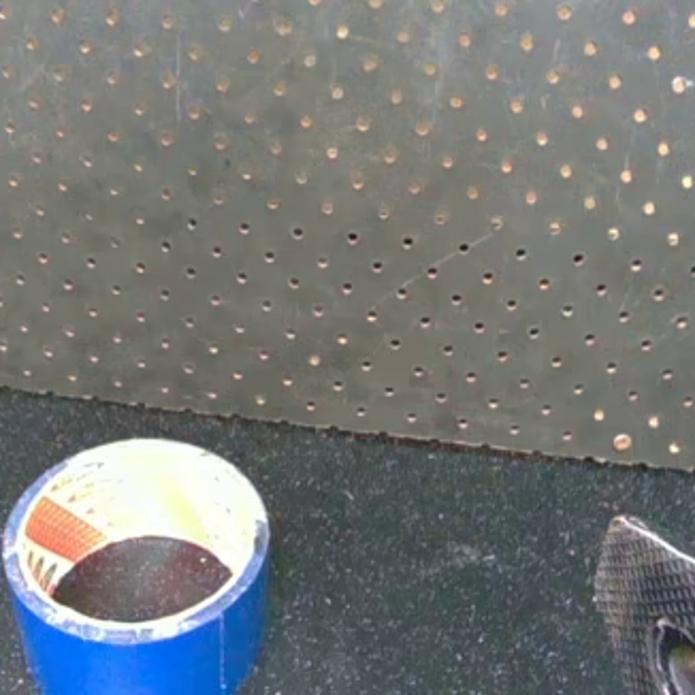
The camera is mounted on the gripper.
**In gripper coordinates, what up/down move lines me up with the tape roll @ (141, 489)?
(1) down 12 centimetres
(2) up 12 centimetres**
(1)

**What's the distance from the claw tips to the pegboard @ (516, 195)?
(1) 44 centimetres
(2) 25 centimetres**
(2)

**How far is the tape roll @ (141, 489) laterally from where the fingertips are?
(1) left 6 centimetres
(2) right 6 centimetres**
(1)

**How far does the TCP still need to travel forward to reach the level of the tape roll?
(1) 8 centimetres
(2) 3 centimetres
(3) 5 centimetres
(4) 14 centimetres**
(4)

